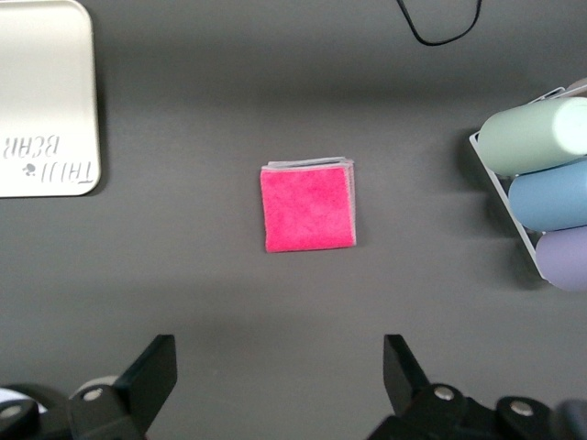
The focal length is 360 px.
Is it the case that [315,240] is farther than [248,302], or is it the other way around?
[248,302]

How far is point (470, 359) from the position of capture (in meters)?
0.495

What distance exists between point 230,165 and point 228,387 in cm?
32.1

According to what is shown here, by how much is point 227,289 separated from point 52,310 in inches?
10.51

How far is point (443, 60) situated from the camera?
1.540 feet

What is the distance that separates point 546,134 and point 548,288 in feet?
0.848

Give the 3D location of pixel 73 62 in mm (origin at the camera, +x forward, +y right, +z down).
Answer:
(494, -313, -223)

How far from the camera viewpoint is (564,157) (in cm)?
33.4

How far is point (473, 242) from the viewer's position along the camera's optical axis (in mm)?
484

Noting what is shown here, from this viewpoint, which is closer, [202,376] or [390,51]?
[390,51]

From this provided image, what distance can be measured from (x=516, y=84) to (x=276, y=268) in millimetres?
406

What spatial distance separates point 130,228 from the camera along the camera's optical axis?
0.508 metres

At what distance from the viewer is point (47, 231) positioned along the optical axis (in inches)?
20.28

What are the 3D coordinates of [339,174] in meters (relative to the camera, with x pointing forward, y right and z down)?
(0.466, 0.057, -0.061)

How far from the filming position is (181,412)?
20.58 inches

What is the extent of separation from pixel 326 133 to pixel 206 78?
0.596ft

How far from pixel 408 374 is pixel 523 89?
19.41 inches

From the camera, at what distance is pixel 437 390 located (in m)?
0.107

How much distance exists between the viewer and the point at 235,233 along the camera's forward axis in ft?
1.640

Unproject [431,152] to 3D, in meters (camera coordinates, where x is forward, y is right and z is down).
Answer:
(0.478, 0.182, -0.093)
